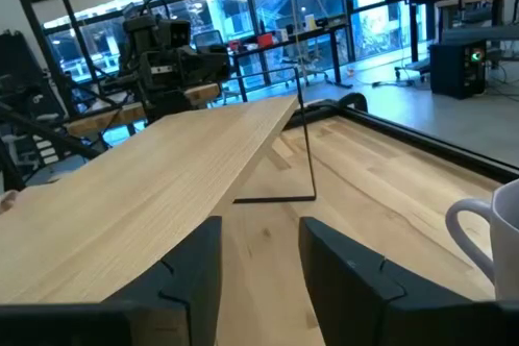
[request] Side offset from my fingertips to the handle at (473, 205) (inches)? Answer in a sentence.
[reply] To be in line with the handle at (473, 205), the fingertips should slide 6.1 in right.
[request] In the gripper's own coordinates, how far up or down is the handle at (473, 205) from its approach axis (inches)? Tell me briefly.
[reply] The gripper should go 1.9 in down.
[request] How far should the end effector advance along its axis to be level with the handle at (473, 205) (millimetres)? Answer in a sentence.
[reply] For the fingertips to be even with the handle at (473, 205), the arm must advance 116 mm.
